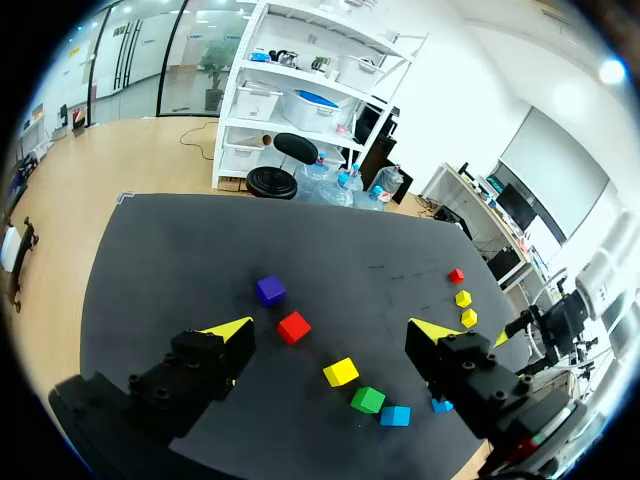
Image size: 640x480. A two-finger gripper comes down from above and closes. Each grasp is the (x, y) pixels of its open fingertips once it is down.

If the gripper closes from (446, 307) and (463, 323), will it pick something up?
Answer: No

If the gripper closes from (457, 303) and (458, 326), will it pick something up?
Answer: No

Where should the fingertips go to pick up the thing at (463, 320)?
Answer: [[458, 312], [473, 327]]

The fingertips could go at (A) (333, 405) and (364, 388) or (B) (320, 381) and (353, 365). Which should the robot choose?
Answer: B

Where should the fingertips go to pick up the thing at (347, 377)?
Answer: [[328, 354], [351, 389]]

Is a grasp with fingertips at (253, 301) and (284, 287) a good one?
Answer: Yes

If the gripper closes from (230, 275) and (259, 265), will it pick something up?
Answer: No

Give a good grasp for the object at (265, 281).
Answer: [[253, 282], [286, 306]]

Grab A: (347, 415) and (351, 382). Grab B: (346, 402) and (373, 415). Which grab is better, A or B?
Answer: B

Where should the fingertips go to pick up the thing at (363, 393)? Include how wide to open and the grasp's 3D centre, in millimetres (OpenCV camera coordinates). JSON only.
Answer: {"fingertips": [[355, 415], [359, 383]], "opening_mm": 49, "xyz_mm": [37, 210, 226]}

